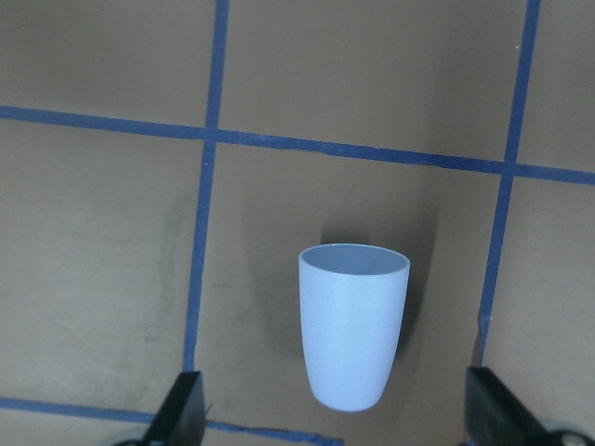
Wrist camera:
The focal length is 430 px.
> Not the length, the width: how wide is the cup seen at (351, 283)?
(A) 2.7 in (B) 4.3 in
(A)
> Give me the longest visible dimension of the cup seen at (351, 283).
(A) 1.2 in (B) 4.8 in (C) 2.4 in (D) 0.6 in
(B)
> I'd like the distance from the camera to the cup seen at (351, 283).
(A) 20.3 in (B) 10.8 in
(B)
